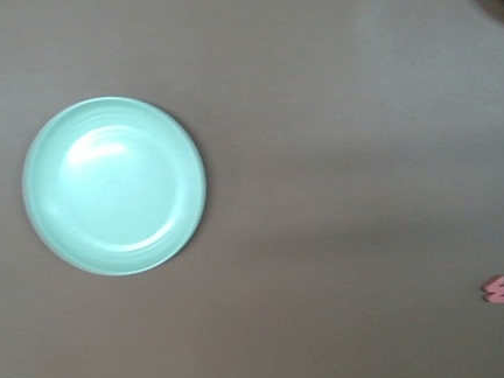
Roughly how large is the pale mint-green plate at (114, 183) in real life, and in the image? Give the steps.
Actual size ≈ 20.4 cm
Edges: (23, 193), (204, 178)
Size in the image = √((204 − 23)² + (193 − 178)²) = 182 px
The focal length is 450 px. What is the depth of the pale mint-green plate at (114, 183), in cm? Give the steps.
Distance from the camera = focal length × actual size ÷ size in the image = 450 × 20.4 ÷ 182 = 50.4 cm
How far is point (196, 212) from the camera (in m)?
0.515
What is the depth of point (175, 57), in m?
0.500
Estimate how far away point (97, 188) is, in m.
0.526
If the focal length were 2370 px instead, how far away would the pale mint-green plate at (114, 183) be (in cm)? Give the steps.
Distance from the camera = focal length × actual size ÷ size in the image = 2370 × 20.4 ÷ 182 = 265.6 cm
